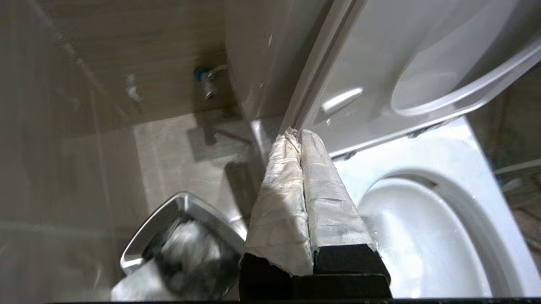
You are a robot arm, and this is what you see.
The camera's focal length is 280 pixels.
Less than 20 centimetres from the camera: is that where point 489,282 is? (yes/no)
No
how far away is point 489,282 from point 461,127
Around 26.0 centimetres, point to point.
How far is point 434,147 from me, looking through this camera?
About 47.3 centimetres.
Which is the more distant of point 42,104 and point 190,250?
It would be point 190,250.
